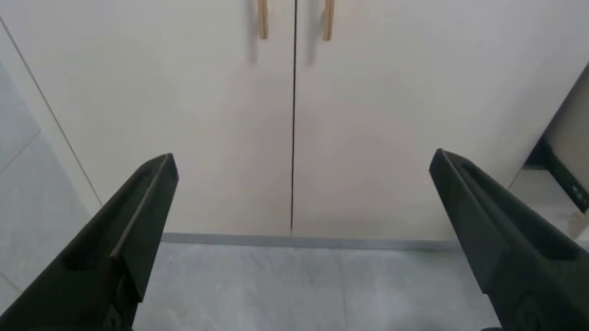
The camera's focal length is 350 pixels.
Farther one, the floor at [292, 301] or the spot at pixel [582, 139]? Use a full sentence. Measured from the camera, the farther of the floor at [292, 301] and the spot at pixel [582, 139] is the floor at [292, 301].
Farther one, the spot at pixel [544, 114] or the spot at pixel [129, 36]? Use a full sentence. Measured from the camera, the farther of the spot at pixel [544, 114] and the spot at pixel [129, 36] is the spot at pixel [544, 114].
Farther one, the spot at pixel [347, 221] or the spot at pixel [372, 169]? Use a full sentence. Measured from the camera, the farther of the spot at pixel [347, 221] and the spot at pixel [372, 169] is the spot at pixel [347, 221].
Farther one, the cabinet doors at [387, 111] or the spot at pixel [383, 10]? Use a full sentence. Measured from the camera, the farther of the cabinet doors at [387, 111] and the spot at pixel [383, 10] is the cabinet doors at [387, 111].
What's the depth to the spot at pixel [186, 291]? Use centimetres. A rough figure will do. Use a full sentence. Looking through the camera, the spot at pixel [186, 291] is about 77cm away.
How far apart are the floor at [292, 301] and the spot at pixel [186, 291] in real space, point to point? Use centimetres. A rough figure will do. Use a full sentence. The direct distance between the floor at [292, 301] and the spot at pixel [186, 291] works out to 24cm.
